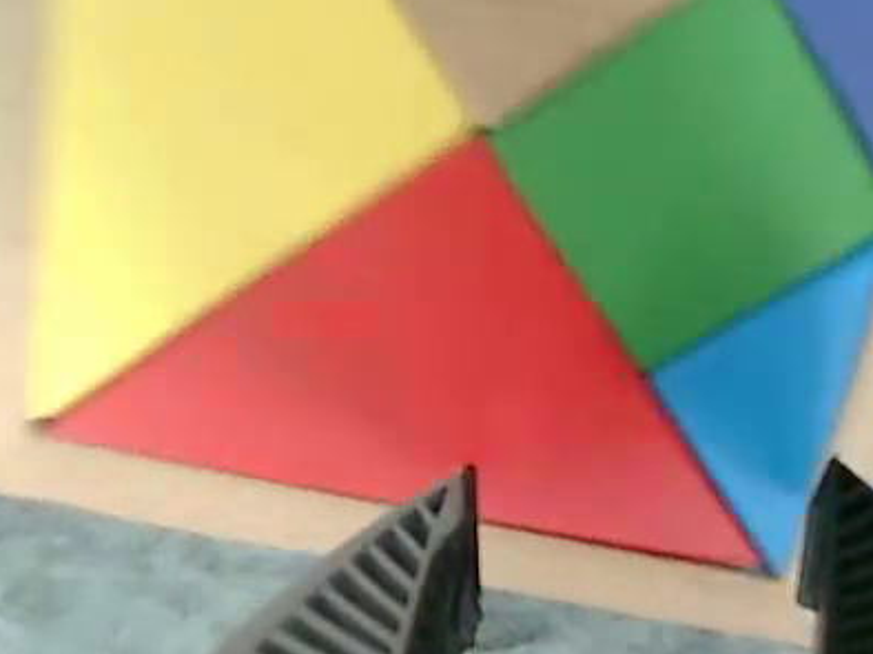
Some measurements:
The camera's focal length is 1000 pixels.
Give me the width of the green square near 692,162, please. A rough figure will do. It measures about 36 millimeters.
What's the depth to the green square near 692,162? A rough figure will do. About 118 millimeters.
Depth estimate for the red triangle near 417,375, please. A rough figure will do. Looks like 129 millimeters.
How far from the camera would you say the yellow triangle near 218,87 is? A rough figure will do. Around 117 millimeters.
